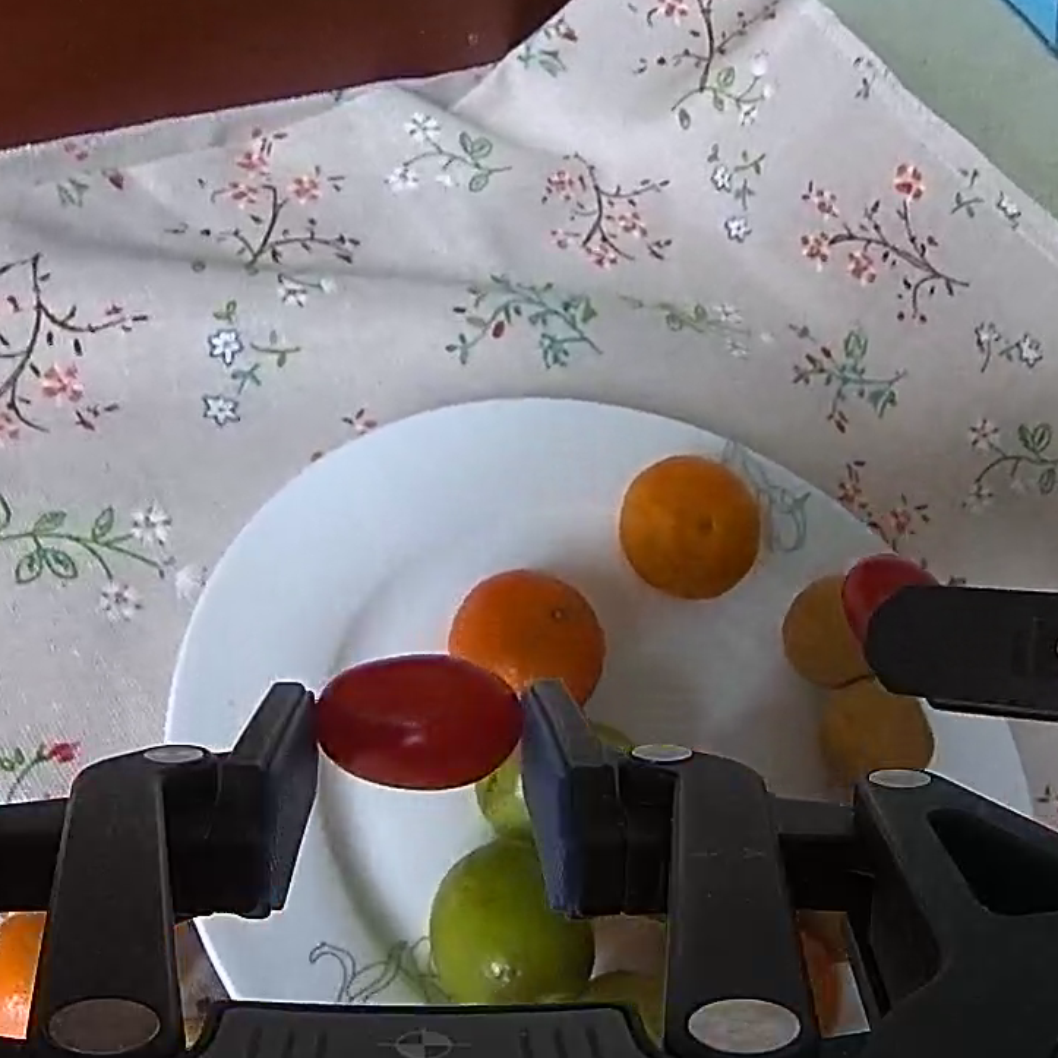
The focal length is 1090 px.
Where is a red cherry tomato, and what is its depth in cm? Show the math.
Pixel: (404, 717)
Edge pixels: (418, 654), (418, 789)
Span in pixels = 789 - 654 = 135 px
Physical span: about 1.9 cm
Depth = focal length * physical span / span in pixels = 1090 * 1.9 / 135 = 15.3 cm
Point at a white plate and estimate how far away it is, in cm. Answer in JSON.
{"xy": [363, 559], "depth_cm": 24.5}
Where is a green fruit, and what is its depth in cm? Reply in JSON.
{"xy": [501, 948], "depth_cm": 17.4}
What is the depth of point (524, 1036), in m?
0.06
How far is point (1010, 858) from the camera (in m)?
0.08
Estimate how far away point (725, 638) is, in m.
0.26
